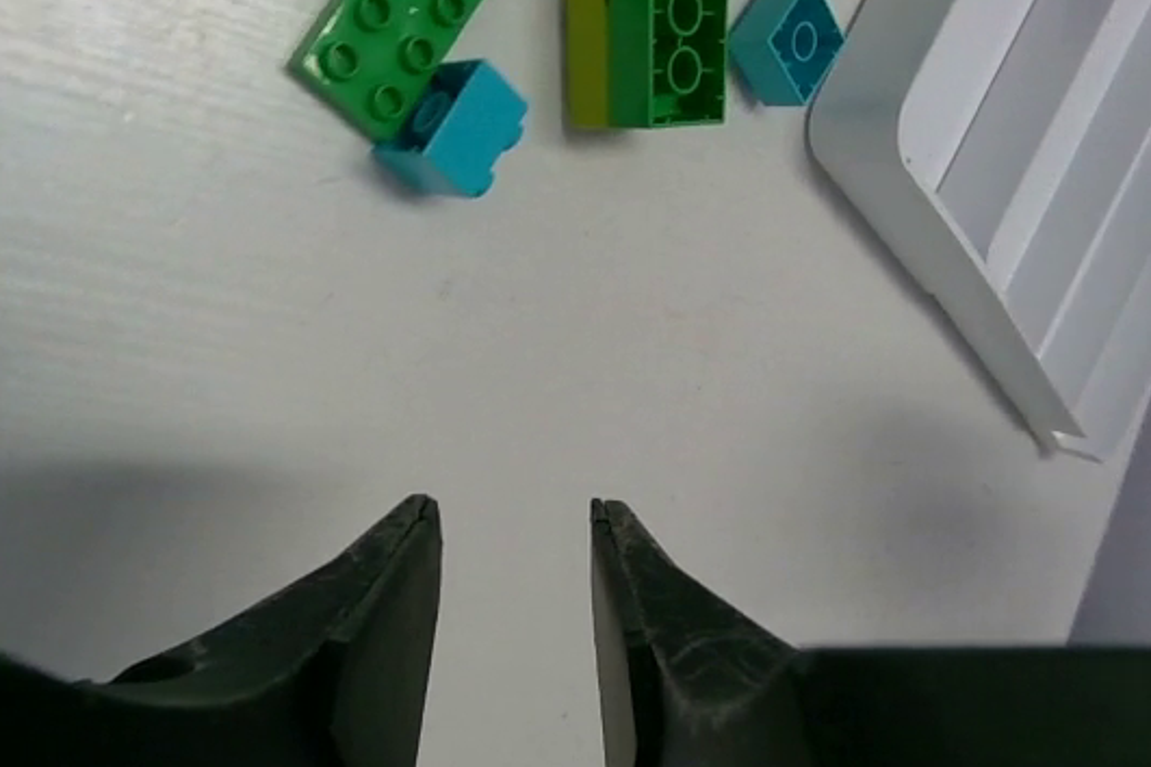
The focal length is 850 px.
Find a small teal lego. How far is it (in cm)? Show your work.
Pixel: (467, 120)
Opposite edges: (414, 188), (504, 79)
Apparent size = sqrt((504 - 414)**2 + (188 - 79)**2) = 141 px
True size ~ 3.9 cm
Depth = focal length * true size / apparent size = 850 * 3.9 / 141 = 23.5 cm
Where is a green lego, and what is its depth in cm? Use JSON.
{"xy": [391, 24], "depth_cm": 22.6}
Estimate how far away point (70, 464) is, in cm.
21.9
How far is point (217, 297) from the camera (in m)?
0.229
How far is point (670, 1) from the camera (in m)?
0.240
